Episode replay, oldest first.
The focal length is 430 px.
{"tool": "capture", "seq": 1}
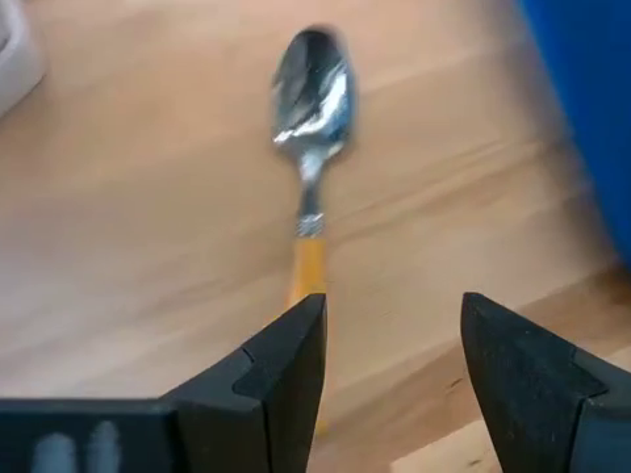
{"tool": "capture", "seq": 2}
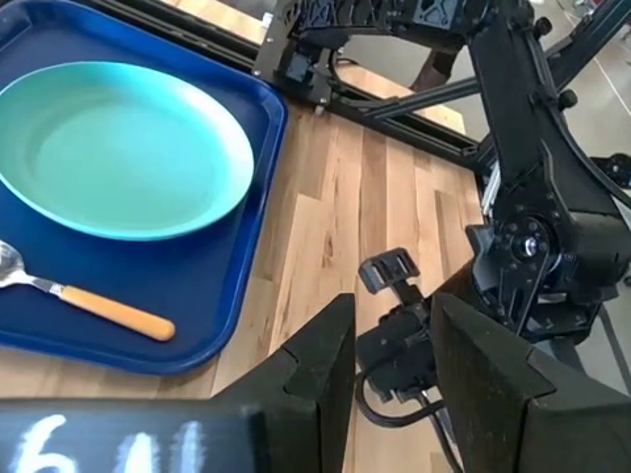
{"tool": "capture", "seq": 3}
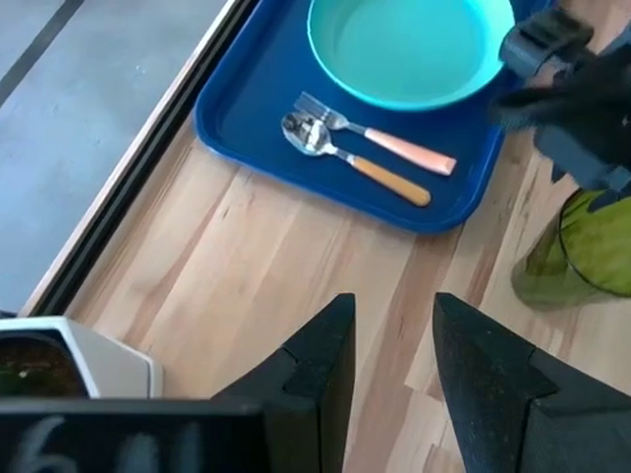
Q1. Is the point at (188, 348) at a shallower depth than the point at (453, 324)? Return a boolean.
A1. False

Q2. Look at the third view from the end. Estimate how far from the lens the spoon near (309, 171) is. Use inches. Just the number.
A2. 8.4

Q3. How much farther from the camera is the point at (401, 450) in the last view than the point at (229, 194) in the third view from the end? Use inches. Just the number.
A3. 7.3

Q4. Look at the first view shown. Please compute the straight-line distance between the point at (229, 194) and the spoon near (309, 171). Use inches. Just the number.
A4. 1.6

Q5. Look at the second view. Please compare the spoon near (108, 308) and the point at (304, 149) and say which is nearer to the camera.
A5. spoon near (108, 308)

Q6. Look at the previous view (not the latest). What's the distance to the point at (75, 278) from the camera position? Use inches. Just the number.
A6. 16.0

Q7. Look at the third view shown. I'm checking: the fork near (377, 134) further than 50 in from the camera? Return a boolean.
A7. False

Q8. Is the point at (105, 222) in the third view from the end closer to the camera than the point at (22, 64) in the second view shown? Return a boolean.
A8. True

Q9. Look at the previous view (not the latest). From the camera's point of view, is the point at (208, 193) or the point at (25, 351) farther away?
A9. point at (208, 193)

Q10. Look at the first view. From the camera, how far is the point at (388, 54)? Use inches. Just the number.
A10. 8.7

